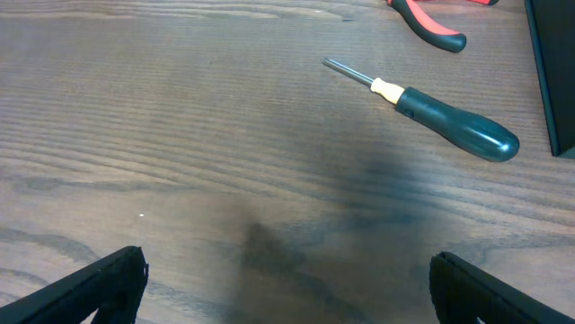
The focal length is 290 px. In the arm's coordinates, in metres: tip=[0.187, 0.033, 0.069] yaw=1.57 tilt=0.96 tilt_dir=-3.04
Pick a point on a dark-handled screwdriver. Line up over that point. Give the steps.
Dark-handled screwdriver: at (468, 130)
Going straight down, the gripper lands at: (306, 290)
Error right in the picture: about 0.104 m
Error up in the picture: about 0.090 m
Picture right, in the arm's axes = (cos(yaw), sin(yaw)) = (cos(1.57), sin(1.57)) = (0.001, 1.000)
Picture up, in the arm's axes = (-sin(yaw), cos(yaw)) = (-1.000, 0.001)
Move = error right * picture right + error up * picture up = 0.104 * (0.001, 1.000) + 0.090 * (-1.000, 0.001) = (-0.090, 0.104) m
New position = tip + move = (0.187, 0.033) + (-0.090, 0.104) = (0.097, 0.137) m
Distance to move = sqrt((-0.090)^2 + 0.104^2) = 0.138 m
Lined up before the move (within 0.02 m)? 0.138 >= 0.02, so no
